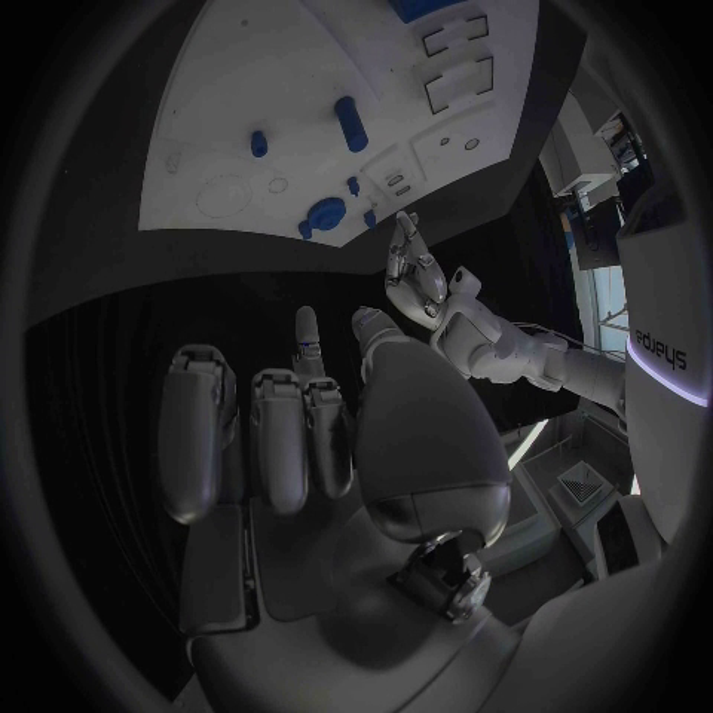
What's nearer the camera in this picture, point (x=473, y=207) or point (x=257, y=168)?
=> point (x=257, y=168)
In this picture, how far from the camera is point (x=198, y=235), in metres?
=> 0.197 meters
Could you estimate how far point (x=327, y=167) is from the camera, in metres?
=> 0.194 meters
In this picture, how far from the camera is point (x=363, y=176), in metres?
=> 0.230 meters
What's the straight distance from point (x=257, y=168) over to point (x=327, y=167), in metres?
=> 0.082 meters
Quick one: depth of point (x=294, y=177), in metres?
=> 0.190 meters
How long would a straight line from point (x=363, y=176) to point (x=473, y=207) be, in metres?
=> 0.386 meters
